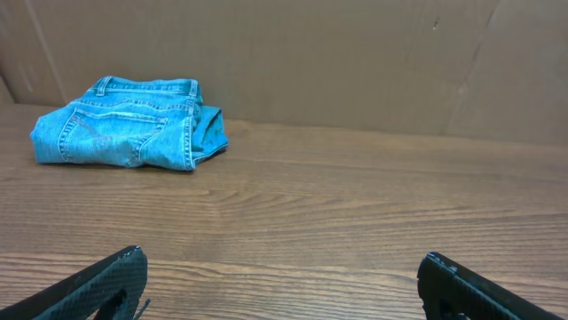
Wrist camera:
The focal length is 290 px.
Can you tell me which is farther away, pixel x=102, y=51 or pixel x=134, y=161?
pixel x=102, y=51
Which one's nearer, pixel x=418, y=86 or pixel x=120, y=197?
pixel x=120, y=197
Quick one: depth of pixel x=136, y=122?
45.2 centimeters
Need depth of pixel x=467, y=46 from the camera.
53.9 centimeters
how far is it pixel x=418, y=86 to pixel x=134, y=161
53.4 centimeters
